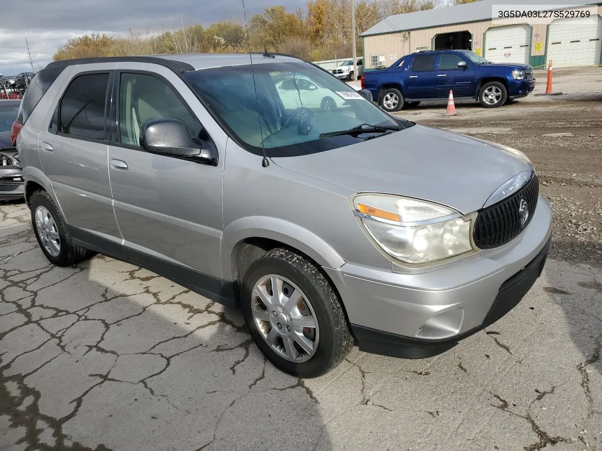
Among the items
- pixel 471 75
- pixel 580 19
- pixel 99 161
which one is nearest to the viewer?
pixel 99 161

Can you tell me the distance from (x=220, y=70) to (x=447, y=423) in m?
2.62

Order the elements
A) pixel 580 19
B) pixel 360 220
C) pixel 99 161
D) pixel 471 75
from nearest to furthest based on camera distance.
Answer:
pixel 360 220 → pixel 99 161 → pixel 471 75 → pixel 580 19

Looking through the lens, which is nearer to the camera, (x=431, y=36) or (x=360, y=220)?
(x=360, y=220)

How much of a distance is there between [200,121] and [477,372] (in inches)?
87.5

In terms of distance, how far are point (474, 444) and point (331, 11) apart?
61.5 meters

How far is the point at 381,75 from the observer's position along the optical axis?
51.0ft

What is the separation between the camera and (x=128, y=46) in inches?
1506

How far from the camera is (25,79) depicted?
26.2 m

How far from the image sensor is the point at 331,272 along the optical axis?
95.8 inches

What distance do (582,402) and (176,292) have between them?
2.99 meters

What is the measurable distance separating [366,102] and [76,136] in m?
2.37

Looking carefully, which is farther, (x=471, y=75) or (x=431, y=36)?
(x=431, y=36)

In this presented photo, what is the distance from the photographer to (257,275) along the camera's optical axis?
9.09 feet

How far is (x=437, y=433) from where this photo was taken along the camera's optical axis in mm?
2355

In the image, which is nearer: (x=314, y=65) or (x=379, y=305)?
(x=379, y=305)

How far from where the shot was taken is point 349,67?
118 feet

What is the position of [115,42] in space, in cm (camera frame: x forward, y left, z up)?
(4341, 1659, 1634)

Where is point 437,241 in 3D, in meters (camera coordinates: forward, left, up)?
(2.29, -0.64, -0.07)

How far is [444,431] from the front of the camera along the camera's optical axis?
237cm

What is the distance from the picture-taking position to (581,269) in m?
3.88

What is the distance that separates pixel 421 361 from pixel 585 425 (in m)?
0.90

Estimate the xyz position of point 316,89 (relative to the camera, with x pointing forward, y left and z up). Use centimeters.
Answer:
(369, -12, 103)
